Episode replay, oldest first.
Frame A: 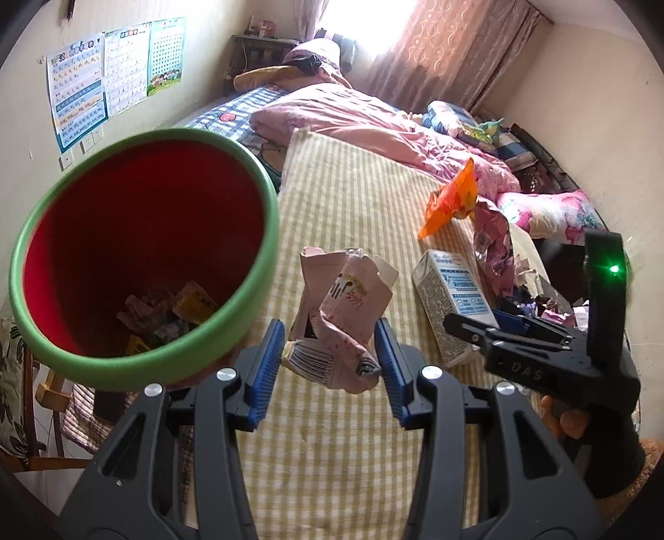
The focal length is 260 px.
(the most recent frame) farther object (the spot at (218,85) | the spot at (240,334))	the spot at (218,85)
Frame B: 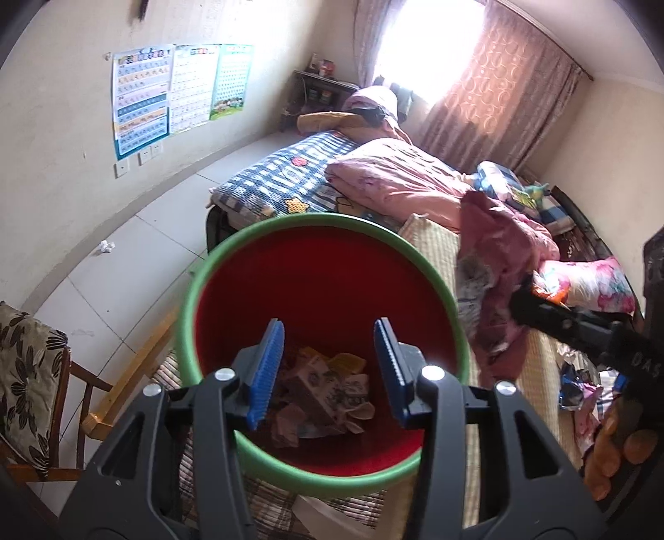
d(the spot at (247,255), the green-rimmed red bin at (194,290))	7.2 cm
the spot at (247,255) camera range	22.2 cm
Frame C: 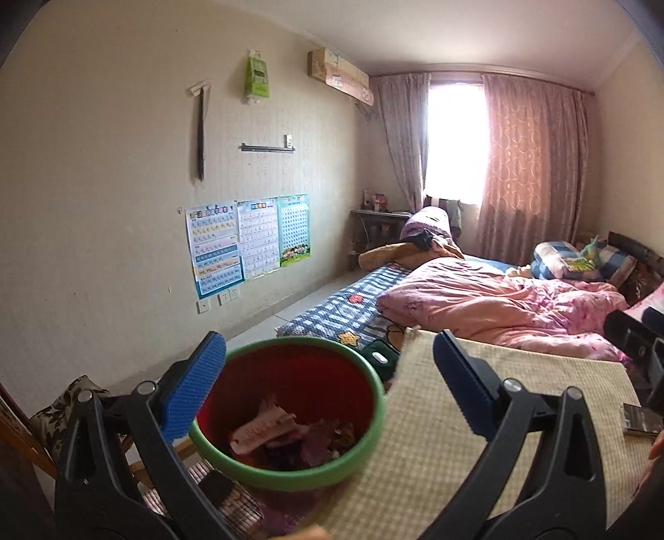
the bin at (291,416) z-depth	31.5 cm
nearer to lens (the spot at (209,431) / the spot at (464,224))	the spot at (209,431)
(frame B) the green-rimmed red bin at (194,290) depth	15.7 cm
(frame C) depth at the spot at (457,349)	8.7 cm
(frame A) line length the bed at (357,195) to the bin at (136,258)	29.9 cm
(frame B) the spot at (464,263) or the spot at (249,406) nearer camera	the spot at (249,406)
